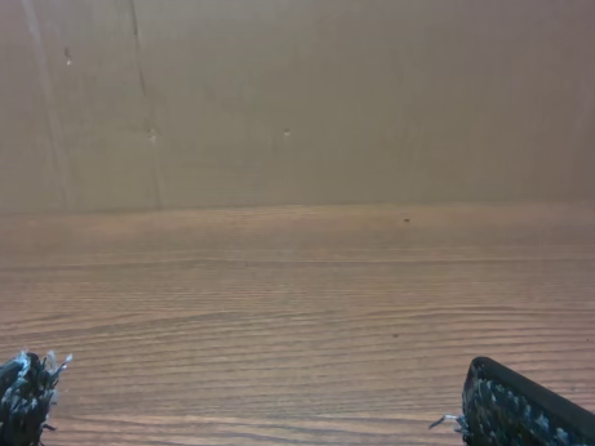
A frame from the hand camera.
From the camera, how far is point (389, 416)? 30.1cm
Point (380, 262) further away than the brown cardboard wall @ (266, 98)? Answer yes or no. no
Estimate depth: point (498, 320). 39.6cm
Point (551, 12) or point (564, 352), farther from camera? point (551, 12)
